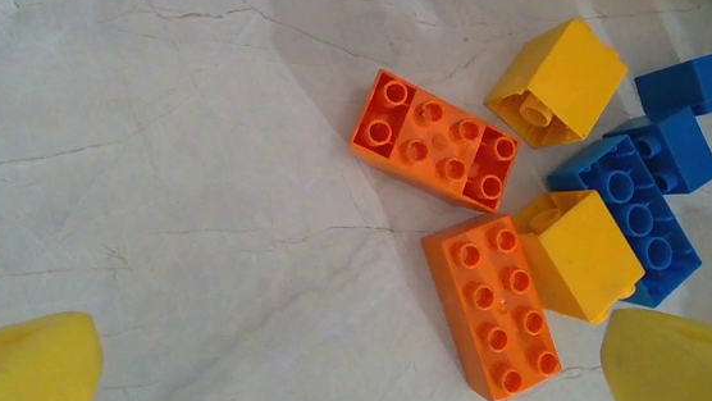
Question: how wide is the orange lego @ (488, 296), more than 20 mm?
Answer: yes

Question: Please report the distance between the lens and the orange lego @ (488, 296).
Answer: The orange lego @ (488, 296) sits about 18.5 cm away.

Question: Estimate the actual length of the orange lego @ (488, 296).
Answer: Probably 6.3 cm.

